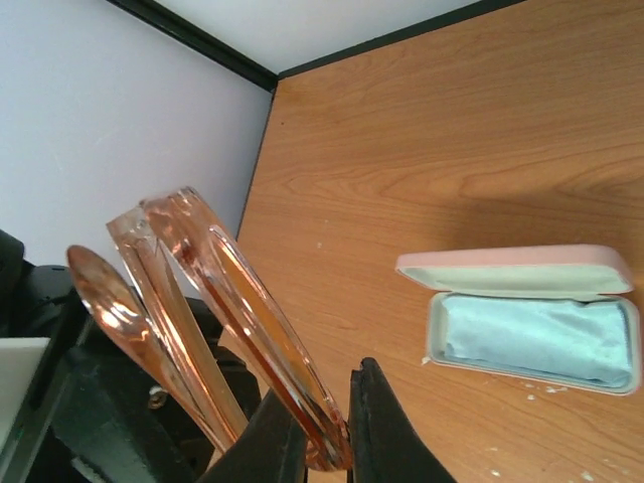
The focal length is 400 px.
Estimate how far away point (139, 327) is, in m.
0.097
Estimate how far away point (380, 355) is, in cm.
43.4
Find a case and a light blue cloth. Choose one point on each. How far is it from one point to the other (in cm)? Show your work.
Case: pixel (578, 272), depth ≈ 25.6 cm
Light blue cloth: pixel (565, 339), depth ≈ 30.0 cm
Gap in the image plane ≈ 5.9 cm
Depth gap = 30.0 - 25.6 = 4.4 cm
Distance = √(gap in the image plane² + depth gap²) = √(5.9² + 4.4²) = 7.4 cm
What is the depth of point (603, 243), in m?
0.305
